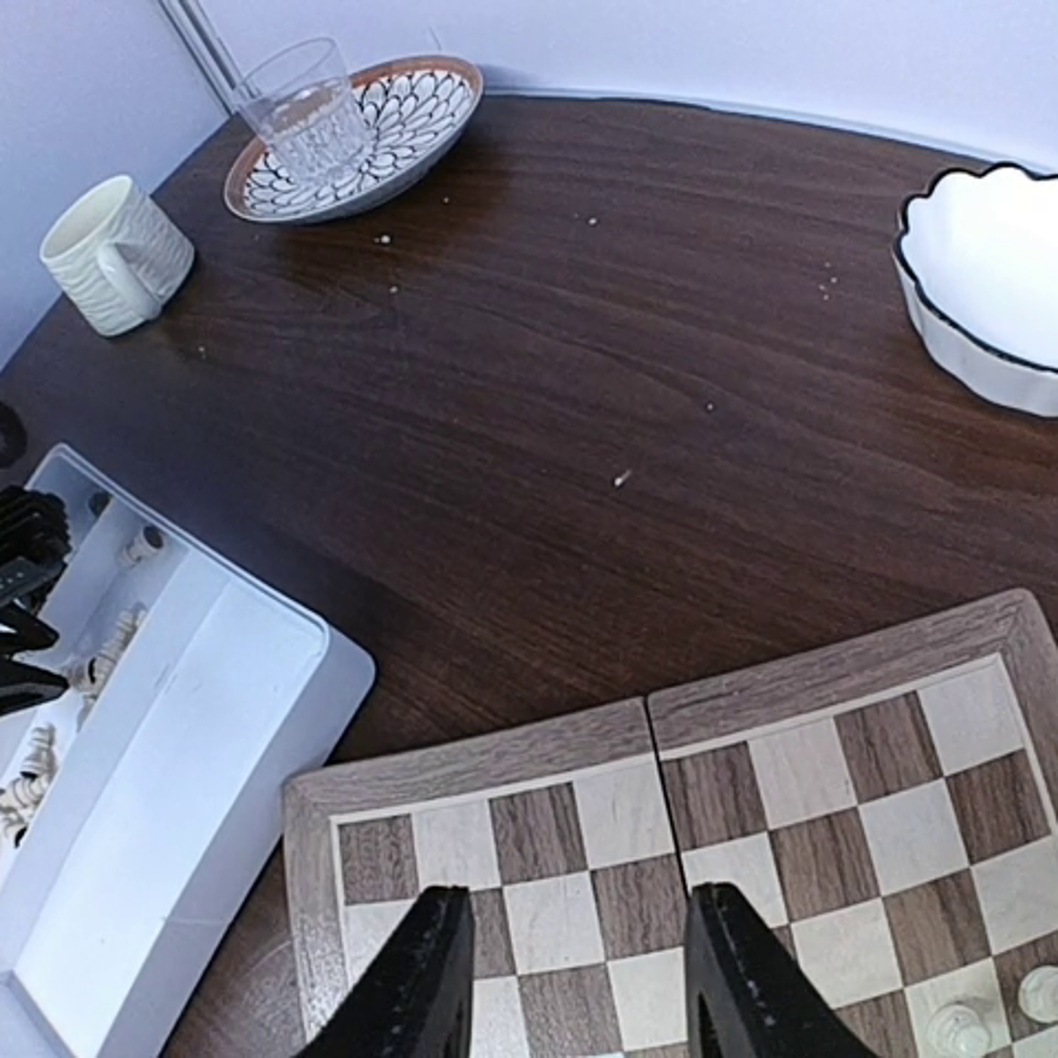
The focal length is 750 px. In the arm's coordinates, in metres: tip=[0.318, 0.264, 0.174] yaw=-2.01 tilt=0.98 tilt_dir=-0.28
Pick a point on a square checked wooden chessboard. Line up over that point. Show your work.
Square checked wooden chessboard: pixel (895, 792)
Going straight down, the gripper lands at: (685, 925)
Gap right in the picture ≈ 0.070 m
Gap up in the picture ≈ 0.034 m
Picture right, in the arm's axes = (cos(yaw), sin(yaw)) = (cos(-2.01), sin(-2.01)) = (-0.425, -0.905)
Picture up, in the arm's axes = (-sin(yaw), cos(yaw)) = (0.905, -0.425)
Move = gap right × picture right + gap up × picture up = 0.070 × (-0.425, -0.905) + 0.034 × (0.905, -0.425) = (0.001, -0.078) m
Target = tip + move = (0.318, 0.264) + (0.001, -0.078) = (0.319, 0.186) m
Length of the move = √(0.001² + (-0.078)²) = 0.078 m
Lined up already (within 0.02 m)? 0.078 ≥ 0.02, so no
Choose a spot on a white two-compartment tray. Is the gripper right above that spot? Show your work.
White two-compartment tray: pixel (234, 693)
Going straight down, the gripper lands at: (685, 925)
Gap right in the picture ≈ -0.195 m
Gap up in the picture ≈ 0.096 m
Picture right, in the arm's axes = (cos(yaw), sin(yaw)) = (cos(-2.01), sin(-2.01)) = (-0.425, -0.905)
Picture up, in the arm's axes = (-sin(yaw), cos(yaw)) = (0.905, -0.425)
Move = gap right × picture right + gap up × picture up = -0.195 × (-0.425, -0.905) + 0.096 × (0.905, -0.425) = (0.170, 0.136) m
Target = tip + move = (0.318, 0.264) + (0.170, 0.136) = (0.488, 0.400) m
Length of the move = √(0.170² + 0.136²) = 0.218 m
Lined up (within 0.02 m)? 0.218 ≥ 0.02, so no
